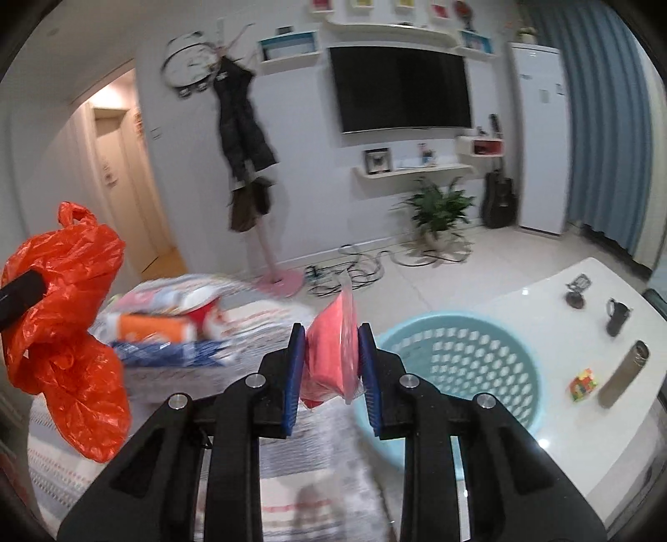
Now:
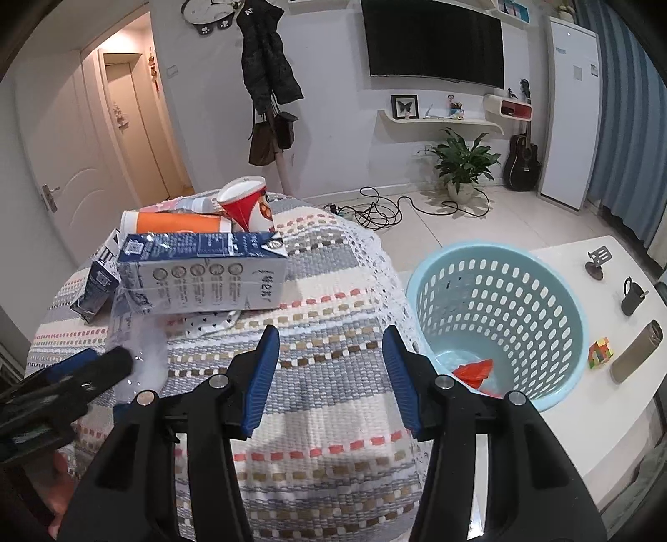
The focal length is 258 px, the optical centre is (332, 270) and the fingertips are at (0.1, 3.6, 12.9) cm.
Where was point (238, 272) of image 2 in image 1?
[196, 376]
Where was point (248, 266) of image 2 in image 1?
[202, 373]
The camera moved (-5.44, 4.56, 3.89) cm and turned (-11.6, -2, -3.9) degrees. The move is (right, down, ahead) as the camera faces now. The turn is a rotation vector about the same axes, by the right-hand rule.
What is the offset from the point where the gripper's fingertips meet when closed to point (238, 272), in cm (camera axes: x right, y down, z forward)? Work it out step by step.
Match in image 1: (196, 376)
Lens distortion: too large to triangulate
Depth by eye ≈ 18.0 cm
Right of the camera ≈ -6.9 cm
Down from the camera ≈ 0.1 cm
From the fingertips = (right, down, depth) − fingertips = (-6.9, 0.1, 18.0) − (0.1, 3.6, 12.9) = (-7.0, -3.5, 5.1) cm
Between the fingers? no
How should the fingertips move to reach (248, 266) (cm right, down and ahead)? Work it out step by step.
Match in image 1: (202, 373)
Lens distortion: too large to triangulate
Depth by eye ≈ 18.0 cm
Right of the camera ≈ -6.1 cm
Down from the camera ≈ -0.3 cm
From the fingertips = (right, down, depth) − fingertips = (-6.1, -0.3, 18.0) − (0.1, 3.6, 12.9) = (-6.2, -3.9, 5.1) cm
Between the fingers? no
